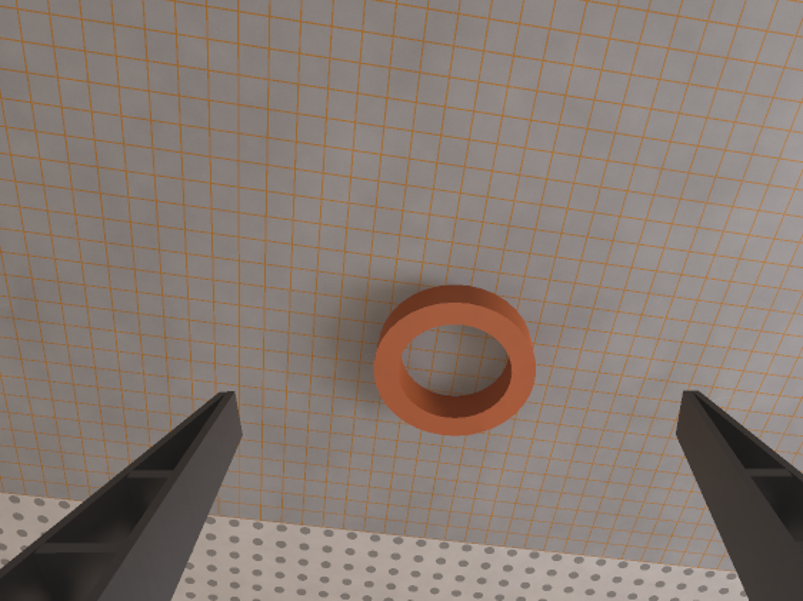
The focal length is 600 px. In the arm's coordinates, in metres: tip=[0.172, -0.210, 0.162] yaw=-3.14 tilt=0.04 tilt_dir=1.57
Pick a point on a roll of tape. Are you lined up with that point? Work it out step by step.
Roll of tape: pixel (455, 407)
Where the gripper would land: (458, 124)
Gap right in the picture ≈ -0.002 m
Gap up in the picture ≈ -0.198 m
Picture right, in the arm's axes = (cos(yaw), sin(yaw)) = (cos(-3.14), sin(-3.14)) = (-1.000, -0.002)
Picture up, in the arm's axes = (-sin(yaw), cos(yaw)) = (0.002, -1.000)
Move = gap right * picture right + gap up * picture up = -0.002 * (-1.000, -0.002) + (-0.198) * (0.002, -1.000) = (0.002, 0.198) m
Goal = tip + move = (0.172, -0.210) + (0.002, 0.198) = (0.174, -0.012) m
Length of the move = sqrt(0.002^2 + 0.198^2) = 0.198 m
Lined up (within 0.02 m)? 0.198 >= 0.02, so no
